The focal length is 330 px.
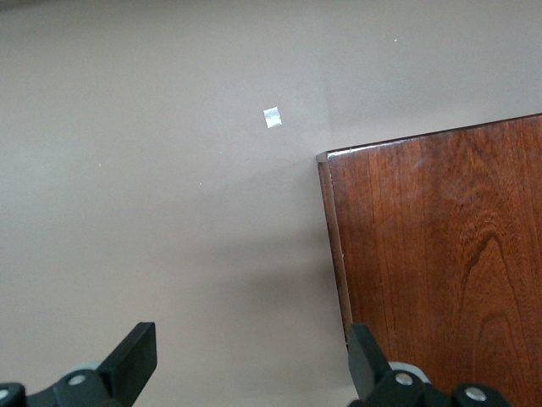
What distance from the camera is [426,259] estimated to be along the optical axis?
344 millimetres

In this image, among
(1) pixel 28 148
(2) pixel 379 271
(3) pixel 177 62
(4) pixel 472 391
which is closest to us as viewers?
(4) pixel 472 391

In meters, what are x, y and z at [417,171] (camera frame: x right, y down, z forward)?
(0.147, -0.036, 0.333)

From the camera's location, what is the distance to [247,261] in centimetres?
57.4

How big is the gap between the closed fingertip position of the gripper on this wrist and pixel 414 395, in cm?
8.6

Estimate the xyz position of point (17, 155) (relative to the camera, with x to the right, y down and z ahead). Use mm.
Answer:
(-454, -91, 576)

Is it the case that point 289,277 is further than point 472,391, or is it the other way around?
point 289,277

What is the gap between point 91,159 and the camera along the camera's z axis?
56.8 cm

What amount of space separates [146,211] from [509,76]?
63.2cm

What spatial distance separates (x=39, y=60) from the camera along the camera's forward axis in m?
0.552

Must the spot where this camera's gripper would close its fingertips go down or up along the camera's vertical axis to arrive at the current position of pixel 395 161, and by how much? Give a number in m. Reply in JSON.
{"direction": "up", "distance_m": 0.109}

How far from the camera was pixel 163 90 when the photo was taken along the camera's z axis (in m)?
0.545

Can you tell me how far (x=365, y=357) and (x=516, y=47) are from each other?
59.4 cm

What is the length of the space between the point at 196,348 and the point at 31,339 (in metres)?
0.322

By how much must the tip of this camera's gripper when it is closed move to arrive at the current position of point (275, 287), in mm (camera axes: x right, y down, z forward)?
(14, 79, 412)

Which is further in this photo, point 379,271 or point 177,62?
point 177,62

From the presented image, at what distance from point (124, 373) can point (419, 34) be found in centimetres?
58.4

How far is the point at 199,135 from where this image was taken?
0.551 meters

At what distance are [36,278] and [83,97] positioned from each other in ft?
1.129

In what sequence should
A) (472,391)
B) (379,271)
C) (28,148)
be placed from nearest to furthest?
(472,391) < (379,271) < (28,148)

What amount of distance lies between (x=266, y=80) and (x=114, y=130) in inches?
10.69

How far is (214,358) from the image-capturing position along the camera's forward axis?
0.601 meters

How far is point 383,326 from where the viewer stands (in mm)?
356

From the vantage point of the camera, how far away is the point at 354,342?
0.449 ft

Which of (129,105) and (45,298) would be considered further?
(45,298)

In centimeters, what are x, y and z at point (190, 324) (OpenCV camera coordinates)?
(-15.1, 21.3, 59.6)

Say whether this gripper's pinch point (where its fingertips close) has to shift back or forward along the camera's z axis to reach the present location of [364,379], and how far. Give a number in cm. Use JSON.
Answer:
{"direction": "back", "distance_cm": 4.2}
